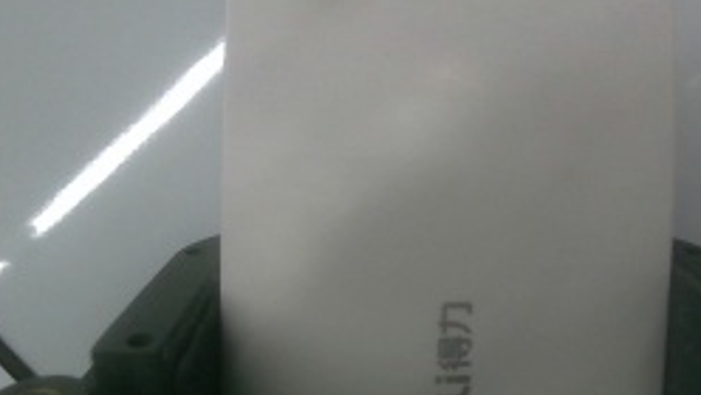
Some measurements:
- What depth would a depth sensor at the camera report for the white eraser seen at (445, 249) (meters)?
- Close to 0.079 m.
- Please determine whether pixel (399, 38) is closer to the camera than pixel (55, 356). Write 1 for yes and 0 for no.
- 1
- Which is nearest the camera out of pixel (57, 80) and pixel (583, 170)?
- Pretty sure it's pixel (583, 170).
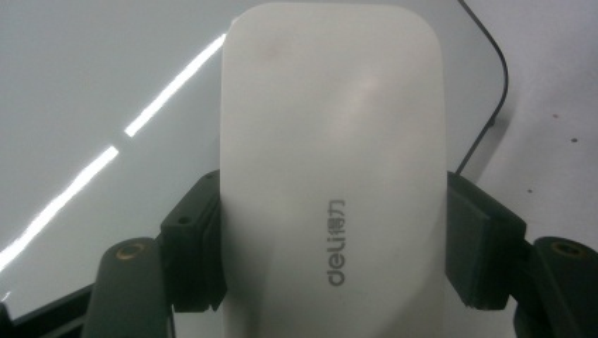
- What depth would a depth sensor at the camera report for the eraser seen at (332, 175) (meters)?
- Close to 0.082 m.
